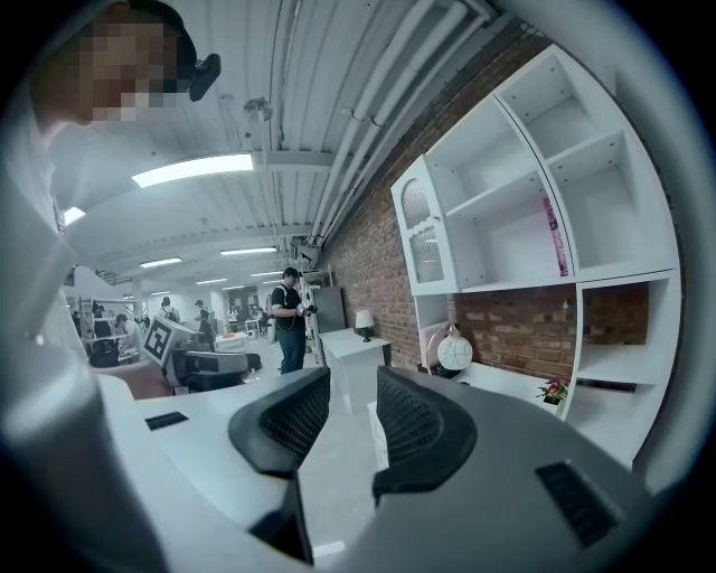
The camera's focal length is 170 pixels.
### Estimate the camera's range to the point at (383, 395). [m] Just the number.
0.10

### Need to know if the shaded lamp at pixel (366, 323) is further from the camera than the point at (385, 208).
Yes.

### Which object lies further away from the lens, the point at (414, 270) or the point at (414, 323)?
point at (414, 323)

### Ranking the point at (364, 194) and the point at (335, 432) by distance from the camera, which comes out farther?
point at (364, 194)

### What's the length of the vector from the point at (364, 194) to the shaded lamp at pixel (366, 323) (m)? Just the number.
1.57

